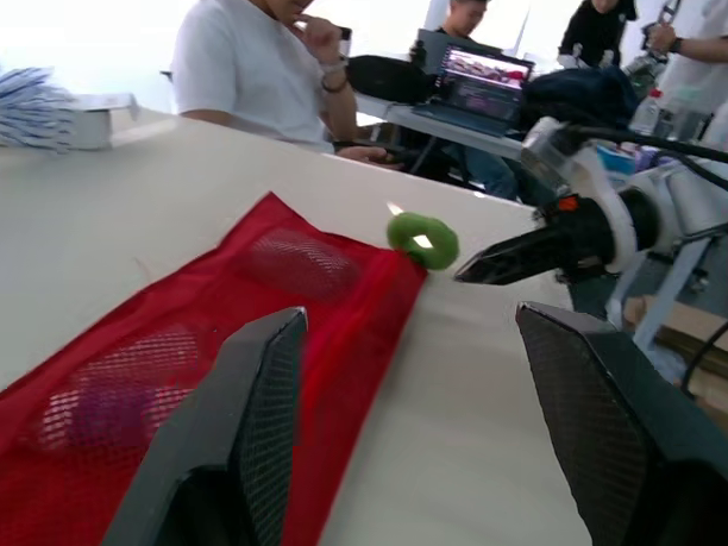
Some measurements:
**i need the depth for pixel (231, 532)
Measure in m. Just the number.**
0.061

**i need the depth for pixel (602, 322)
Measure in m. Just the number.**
0.082

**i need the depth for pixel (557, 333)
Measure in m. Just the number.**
0.086

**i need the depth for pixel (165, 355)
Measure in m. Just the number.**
0.261

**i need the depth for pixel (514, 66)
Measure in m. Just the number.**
1.445

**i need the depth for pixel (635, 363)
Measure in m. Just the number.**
0.069

